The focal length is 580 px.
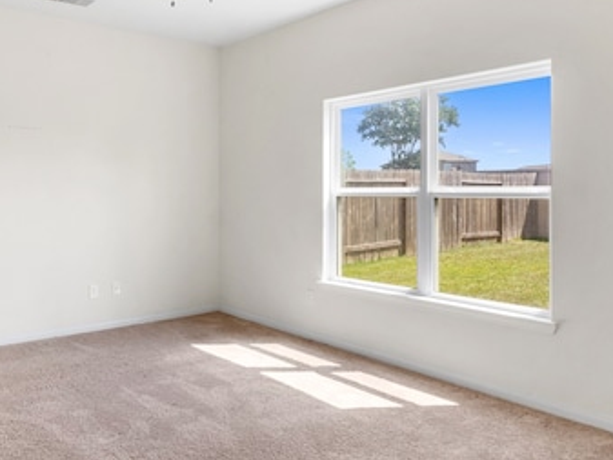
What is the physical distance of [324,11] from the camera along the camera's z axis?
462cm

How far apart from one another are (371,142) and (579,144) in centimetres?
161

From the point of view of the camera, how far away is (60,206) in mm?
4702

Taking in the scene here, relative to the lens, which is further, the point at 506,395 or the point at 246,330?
the point at 246,330

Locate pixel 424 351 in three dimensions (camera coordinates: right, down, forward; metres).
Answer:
(0.78, 0.81, 4.05)

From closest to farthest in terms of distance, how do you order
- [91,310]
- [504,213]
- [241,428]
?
[241,428] < [504,213] < [91,310]

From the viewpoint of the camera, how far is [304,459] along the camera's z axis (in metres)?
2.76

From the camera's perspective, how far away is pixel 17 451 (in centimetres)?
268

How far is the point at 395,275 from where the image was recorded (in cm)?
441

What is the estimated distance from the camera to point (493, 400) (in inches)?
141

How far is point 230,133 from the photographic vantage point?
5.63 m

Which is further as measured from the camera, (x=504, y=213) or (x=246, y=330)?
(x=246, y=330)

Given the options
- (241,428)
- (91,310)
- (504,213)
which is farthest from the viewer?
(91,310)

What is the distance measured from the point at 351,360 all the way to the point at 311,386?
2.11 ft

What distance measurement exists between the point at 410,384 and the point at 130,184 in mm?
2964

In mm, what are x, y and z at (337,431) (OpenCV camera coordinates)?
(147, 1040, 3078)

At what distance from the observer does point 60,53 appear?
4630mm

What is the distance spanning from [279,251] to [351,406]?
1973 mm

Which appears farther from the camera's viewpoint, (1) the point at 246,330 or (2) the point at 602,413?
(1) the point at 246,330

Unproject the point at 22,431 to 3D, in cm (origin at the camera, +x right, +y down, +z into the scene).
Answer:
(-147, 104, 290)

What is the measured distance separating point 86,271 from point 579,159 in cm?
381

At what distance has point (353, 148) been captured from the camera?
4.70 metres

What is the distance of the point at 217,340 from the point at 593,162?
2.99 meters
